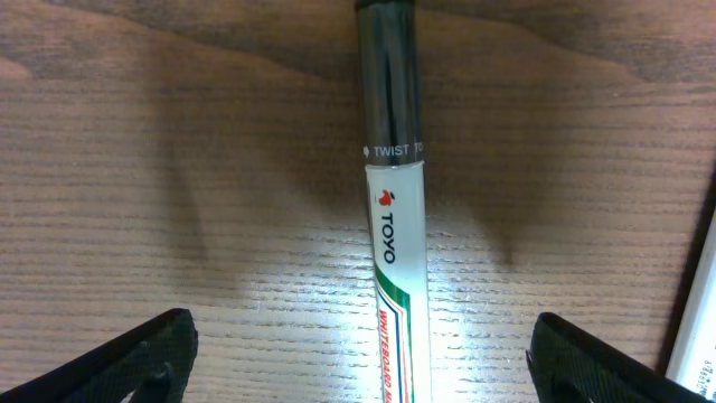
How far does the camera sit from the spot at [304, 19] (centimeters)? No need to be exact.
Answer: 9 centimeters
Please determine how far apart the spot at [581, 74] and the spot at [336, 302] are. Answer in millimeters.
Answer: 96 millimeters
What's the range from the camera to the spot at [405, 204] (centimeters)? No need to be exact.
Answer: 9 centimeters
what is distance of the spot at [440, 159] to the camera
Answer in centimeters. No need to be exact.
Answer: 10 centimeters
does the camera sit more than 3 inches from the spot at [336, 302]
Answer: yes
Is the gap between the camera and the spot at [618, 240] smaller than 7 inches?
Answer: yes
